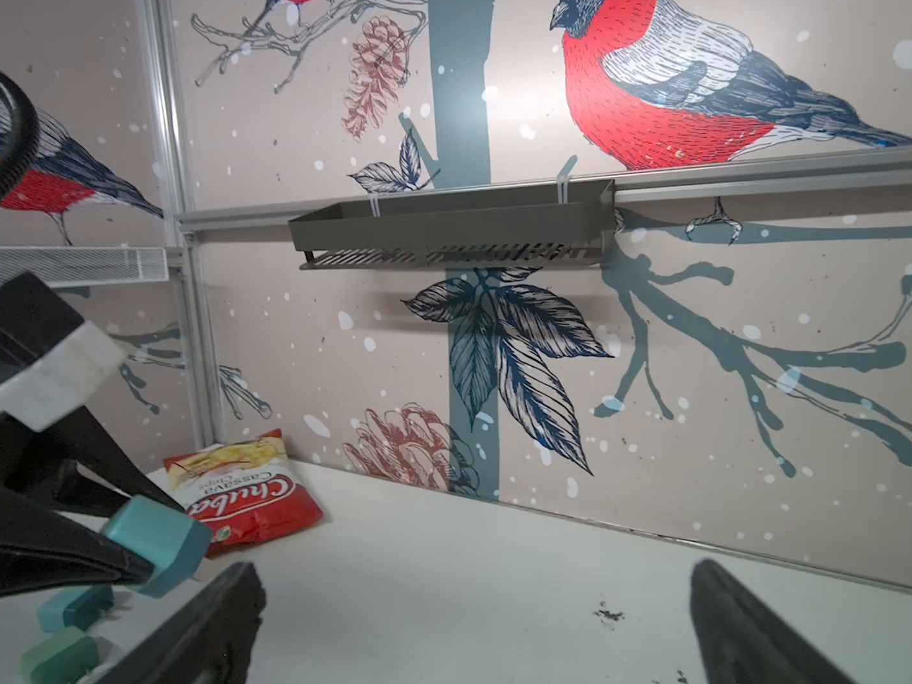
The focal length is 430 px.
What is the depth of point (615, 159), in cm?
55.1
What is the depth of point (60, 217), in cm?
68.9
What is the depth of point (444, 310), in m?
0.684
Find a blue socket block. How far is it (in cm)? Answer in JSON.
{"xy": [152, 529], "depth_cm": 22.5}
